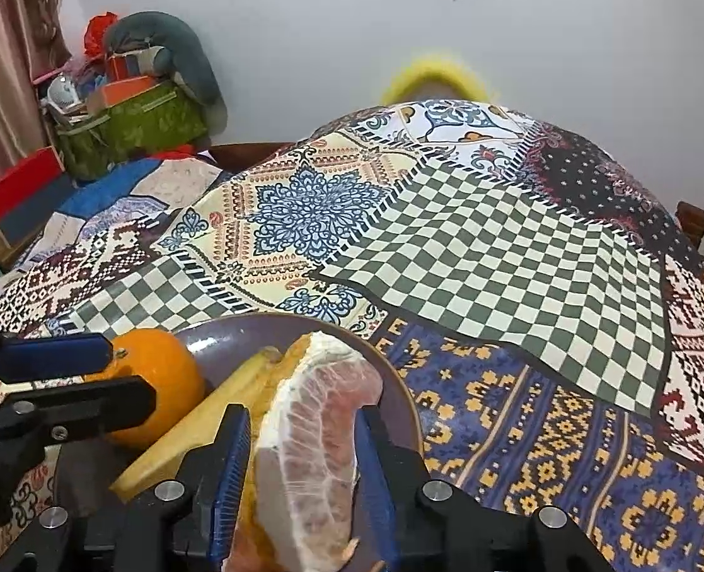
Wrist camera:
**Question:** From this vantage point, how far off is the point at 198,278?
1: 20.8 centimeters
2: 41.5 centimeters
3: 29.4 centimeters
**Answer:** 3

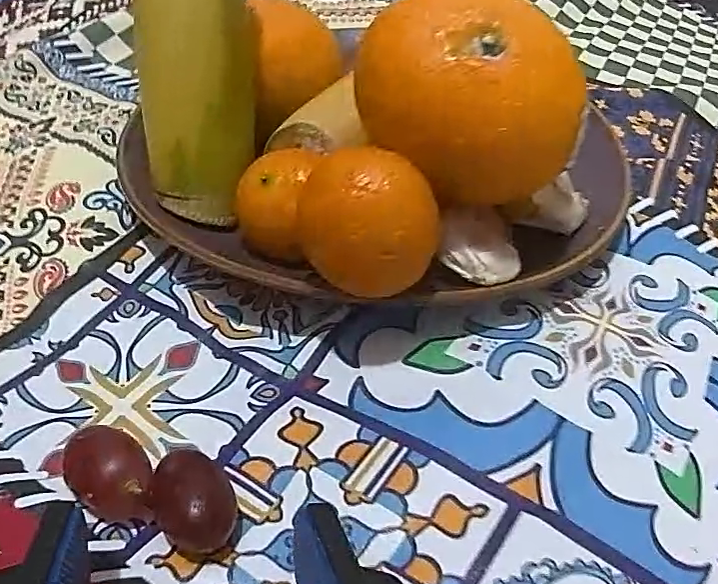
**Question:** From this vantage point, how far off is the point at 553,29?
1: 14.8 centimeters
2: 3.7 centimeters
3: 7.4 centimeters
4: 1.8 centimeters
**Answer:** 1

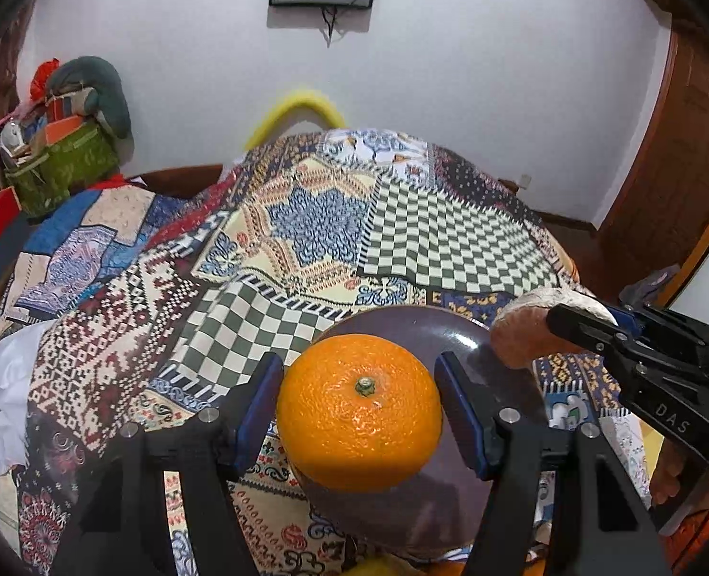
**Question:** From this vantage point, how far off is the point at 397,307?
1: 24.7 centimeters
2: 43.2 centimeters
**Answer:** 1

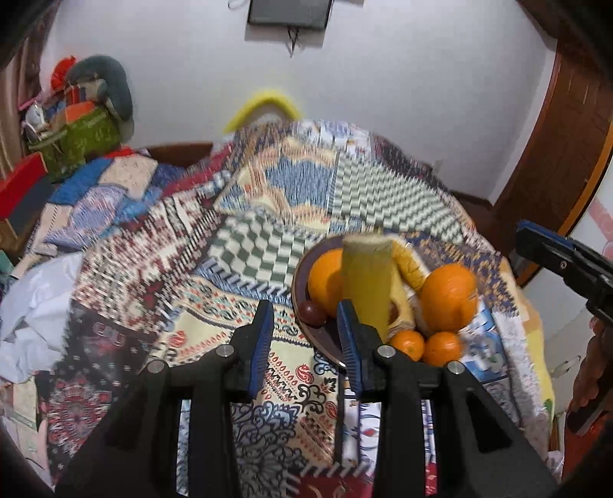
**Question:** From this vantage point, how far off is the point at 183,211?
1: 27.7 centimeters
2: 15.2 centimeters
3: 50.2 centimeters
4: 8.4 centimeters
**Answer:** 1

